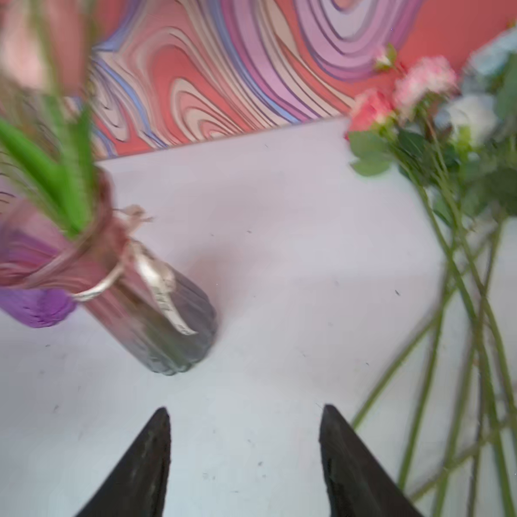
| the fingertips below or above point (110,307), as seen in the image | Below |
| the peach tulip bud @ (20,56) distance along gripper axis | 9.6 centimetres |
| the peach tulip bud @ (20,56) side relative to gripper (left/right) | Left |
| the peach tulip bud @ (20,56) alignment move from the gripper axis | 9.8 centimetres left, then 10.5 centimetres up |
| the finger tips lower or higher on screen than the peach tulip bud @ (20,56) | Lower |
